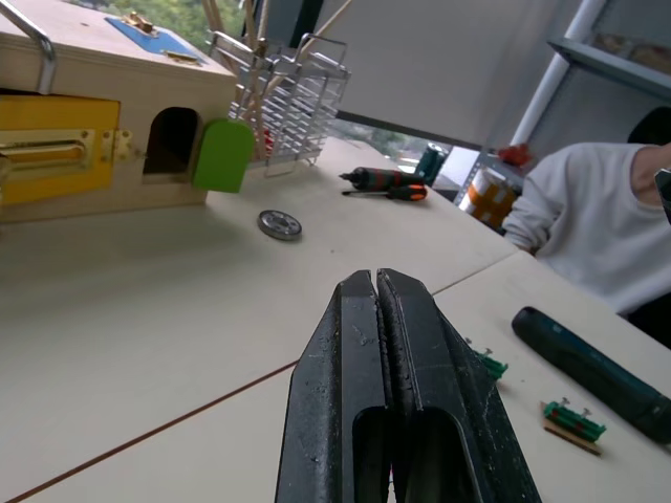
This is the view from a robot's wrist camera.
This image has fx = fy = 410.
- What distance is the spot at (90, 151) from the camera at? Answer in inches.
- Its depth is about 12 inches.
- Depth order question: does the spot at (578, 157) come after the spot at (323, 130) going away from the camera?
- Yes.
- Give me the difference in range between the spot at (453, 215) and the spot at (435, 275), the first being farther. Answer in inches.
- 10 inches more distance.
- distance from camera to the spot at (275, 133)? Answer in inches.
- Somewhere near 20 inches.
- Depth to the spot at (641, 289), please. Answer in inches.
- The depth is 32 inches.
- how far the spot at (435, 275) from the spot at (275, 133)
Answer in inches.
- That's roughly 10 inches.
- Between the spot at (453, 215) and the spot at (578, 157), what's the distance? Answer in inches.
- I get 14 inches.
